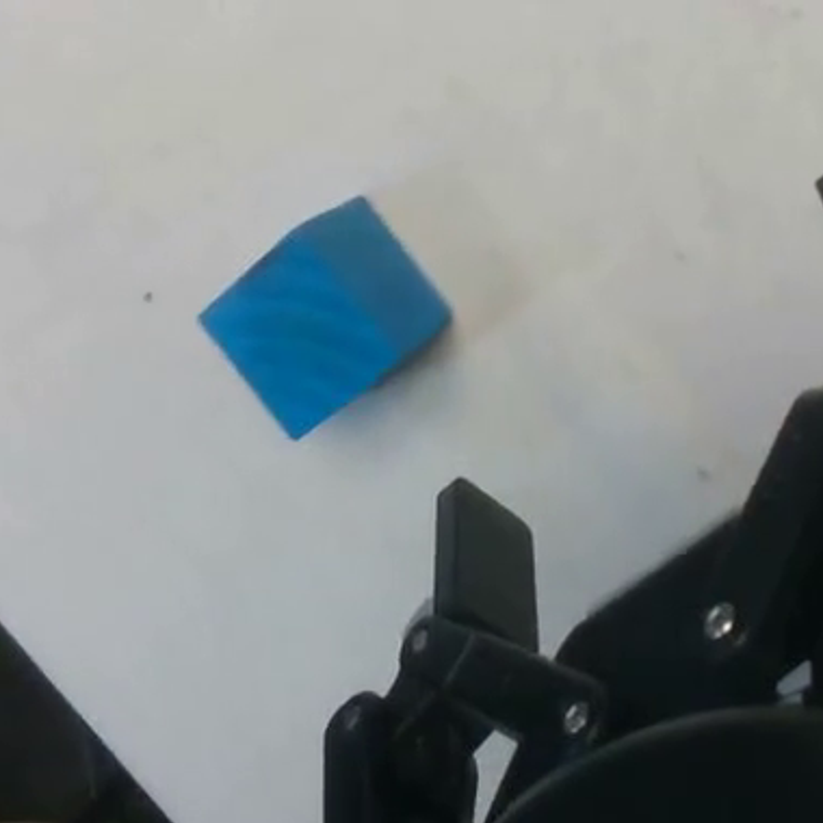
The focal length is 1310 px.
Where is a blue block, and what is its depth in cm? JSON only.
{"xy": [336, 304], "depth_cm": 38.9}
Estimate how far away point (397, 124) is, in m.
0.413
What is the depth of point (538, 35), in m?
0.388
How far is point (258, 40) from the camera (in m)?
0.418
